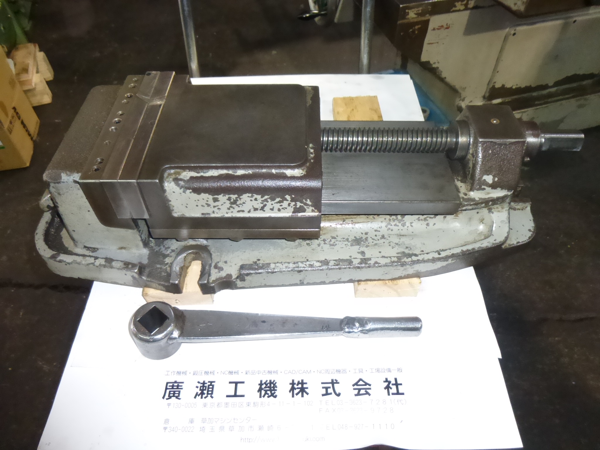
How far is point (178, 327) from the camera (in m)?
0.40
